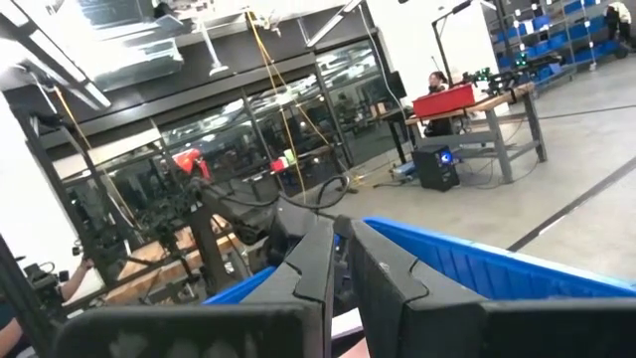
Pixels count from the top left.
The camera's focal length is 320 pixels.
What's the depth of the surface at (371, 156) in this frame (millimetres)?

The camera is 5247 mm from the surface at (371, 156).

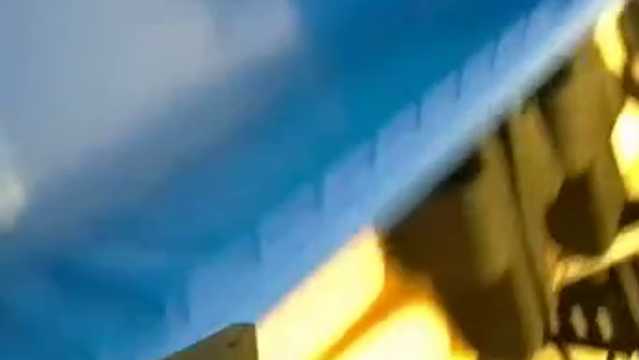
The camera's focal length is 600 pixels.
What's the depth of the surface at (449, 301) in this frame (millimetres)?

The camera is 506 mm from the surface at (449, 301).

